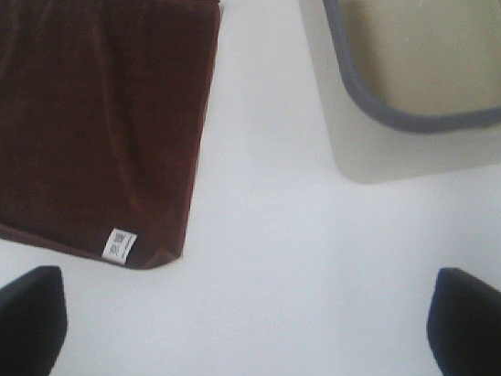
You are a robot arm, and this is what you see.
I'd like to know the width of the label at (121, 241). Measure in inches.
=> 1.0 inches or so.
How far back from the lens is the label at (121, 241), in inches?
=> I'd say 18.3 inches.
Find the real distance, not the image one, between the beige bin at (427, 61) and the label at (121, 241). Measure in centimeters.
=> Around 38.0 centimeters, point to point.
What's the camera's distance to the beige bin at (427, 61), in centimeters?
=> Approximately 50.5 centimeters.
